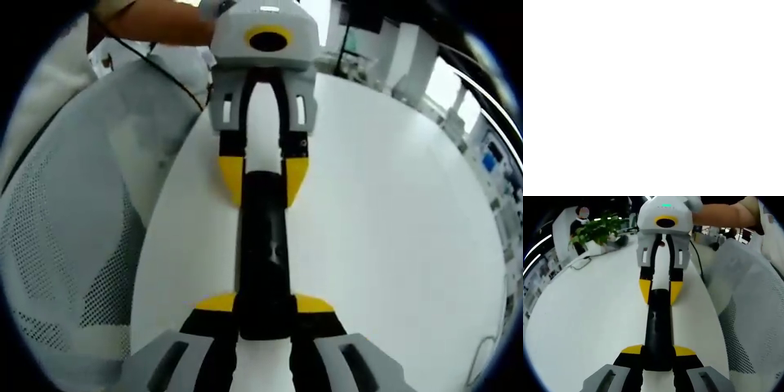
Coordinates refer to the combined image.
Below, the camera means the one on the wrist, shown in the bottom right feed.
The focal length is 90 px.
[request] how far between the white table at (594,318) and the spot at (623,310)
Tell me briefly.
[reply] 0.072 meters
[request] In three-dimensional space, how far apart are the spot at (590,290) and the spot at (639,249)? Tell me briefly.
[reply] Around 0.203 meters, point to point.
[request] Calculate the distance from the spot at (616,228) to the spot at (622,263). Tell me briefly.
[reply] roughly 0.390 meters
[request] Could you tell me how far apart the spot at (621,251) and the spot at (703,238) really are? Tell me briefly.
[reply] I'd say 4.241 meters.
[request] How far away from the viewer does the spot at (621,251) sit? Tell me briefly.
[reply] I'd say 0.500 meters.
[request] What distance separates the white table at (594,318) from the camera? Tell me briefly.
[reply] Somewhere near 0.161 meters.
